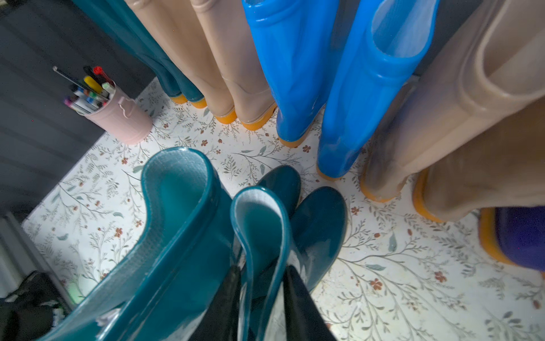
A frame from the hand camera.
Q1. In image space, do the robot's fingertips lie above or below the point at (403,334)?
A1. The robot's fingertips appear above the point at (403,334) in the frame.

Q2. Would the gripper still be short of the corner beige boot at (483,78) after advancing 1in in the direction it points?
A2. yes

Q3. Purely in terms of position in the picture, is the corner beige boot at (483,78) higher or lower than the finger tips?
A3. The corner beige boot at (483,78) is higher in the picture.

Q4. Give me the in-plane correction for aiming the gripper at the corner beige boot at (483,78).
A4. Just 4.7in right and 3.2in up.

